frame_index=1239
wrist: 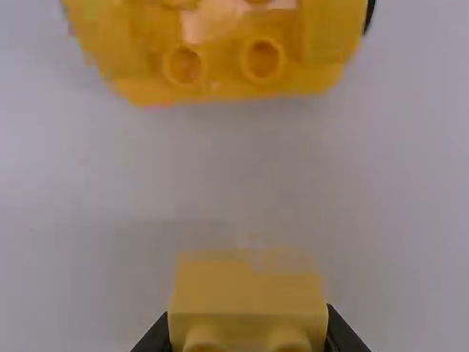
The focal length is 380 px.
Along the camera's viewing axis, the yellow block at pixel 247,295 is 8.3 cm out.
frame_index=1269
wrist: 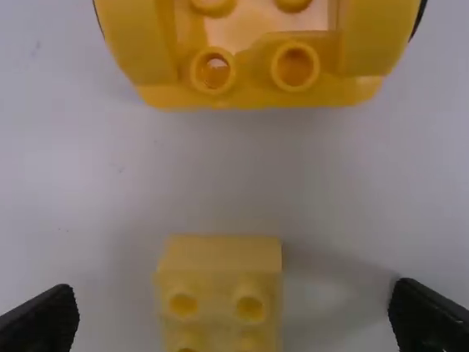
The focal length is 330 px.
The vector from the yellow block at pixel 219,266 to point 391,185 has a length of 5.2 cm.
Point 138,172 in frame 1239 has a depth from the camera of 11.1 cm.
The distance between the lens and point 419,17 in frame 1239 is 9.4 cm.
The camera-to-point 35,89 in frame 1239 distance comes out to 10.7 cm.
